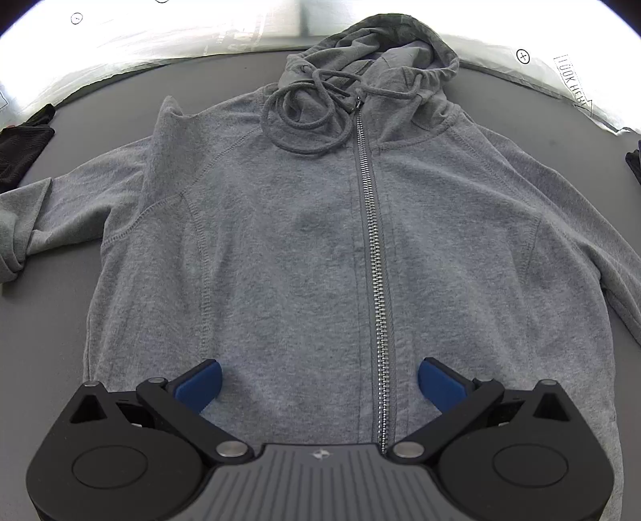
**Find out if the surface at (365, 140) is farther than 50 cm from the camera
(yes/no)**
no

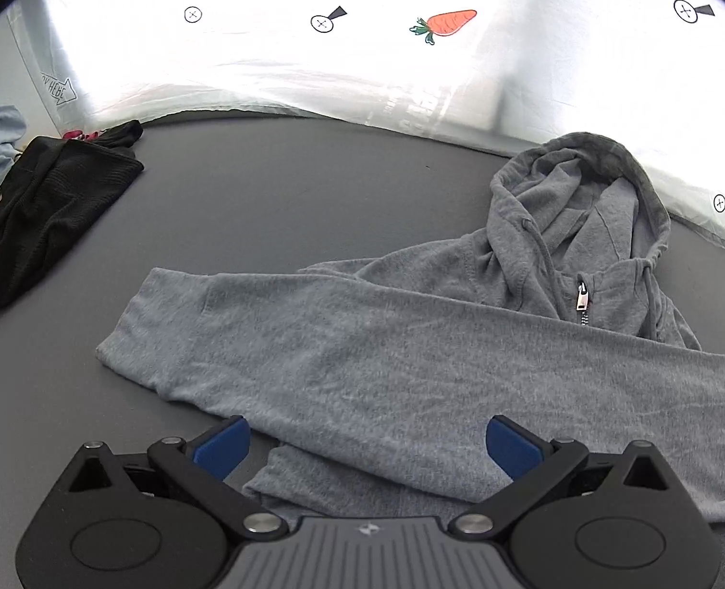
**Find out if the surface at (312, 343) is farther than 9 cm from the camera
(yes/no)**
yes

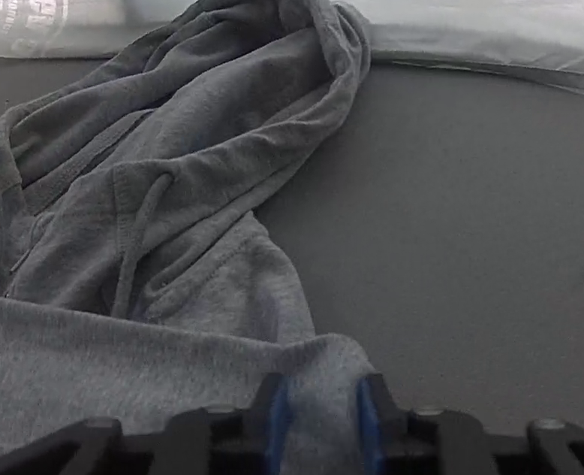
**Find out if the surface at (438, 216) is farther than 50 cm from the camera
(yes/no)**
no

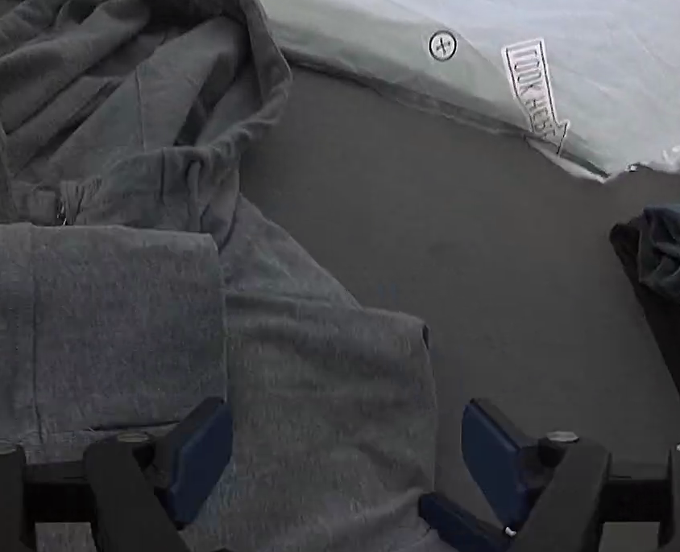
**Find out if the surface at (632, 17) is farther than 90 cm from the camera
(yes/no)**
no

